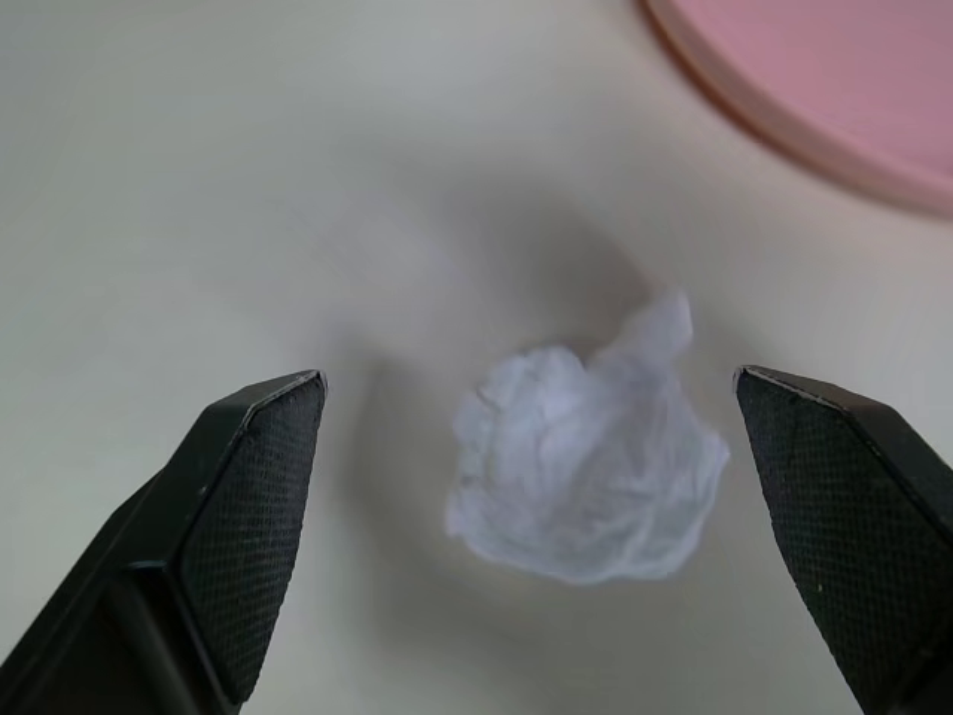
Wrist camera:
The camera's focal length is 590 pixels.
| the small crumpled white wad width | 5cm |
